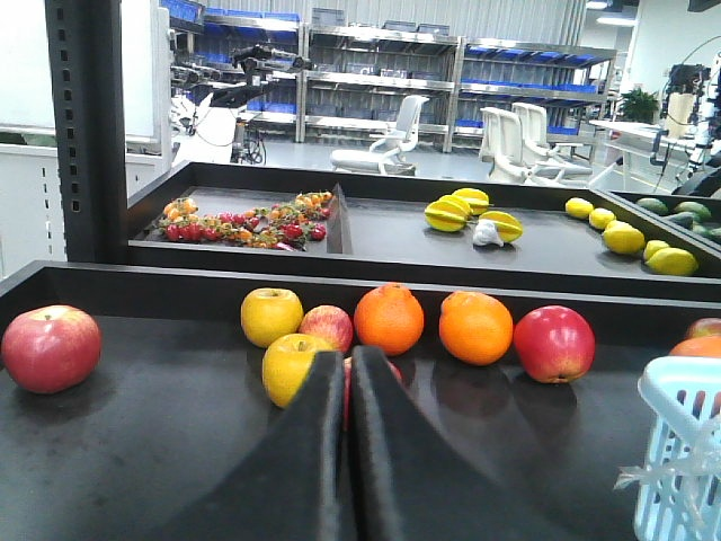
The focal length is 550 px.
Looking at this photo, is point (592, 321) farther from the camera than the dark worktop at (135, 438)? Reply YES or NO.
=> YES
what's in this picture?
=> a gripper reaches over a dark surface with apples and oranges on it, with more fruit in black trays behind and white chairs and metal shelves in the background.
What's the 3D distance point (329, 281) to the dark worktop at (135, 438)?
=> about 33.1 cm
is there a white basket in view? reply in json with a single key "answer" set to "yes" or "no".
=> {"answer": "yes"}
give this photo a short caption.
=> robot gripper over assorted fruit
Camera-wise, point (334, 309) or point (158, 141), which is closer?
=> point (334, 309)
